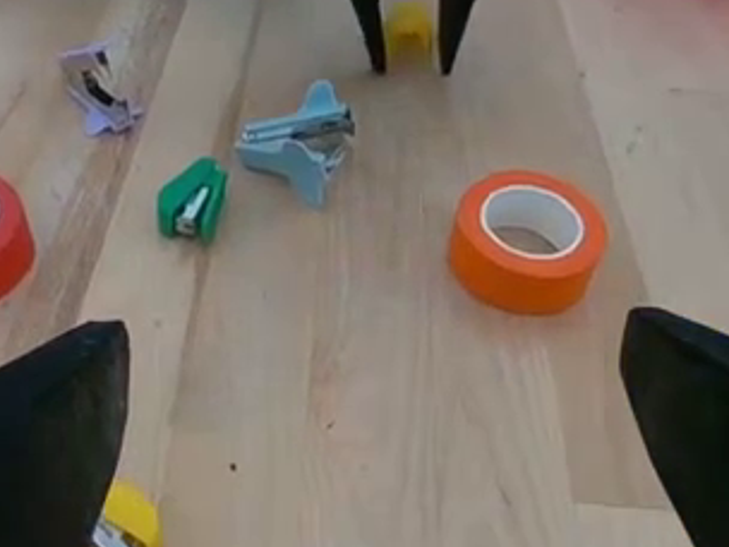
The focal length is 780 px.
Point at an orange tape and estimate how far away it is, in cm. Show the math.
Position in the image: (528, 284)
Endpoints: (456, 219), (595, 266)
Span in the image = √((595 − 456)² + (266 − 219)²) = 147 px
True span ≈ 5.7 cm
Distance = focal length × true span ÷ span in the image = 780 × 5.7 ÷ 147 = 30.2 cm
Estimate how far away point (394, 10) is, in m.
0.475
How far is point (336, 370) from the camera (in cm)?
29.6
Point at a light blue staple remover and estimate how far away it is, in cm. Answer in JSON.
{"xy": [293, 145], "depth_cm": 34.9}
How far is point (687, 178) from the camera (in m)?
0.381
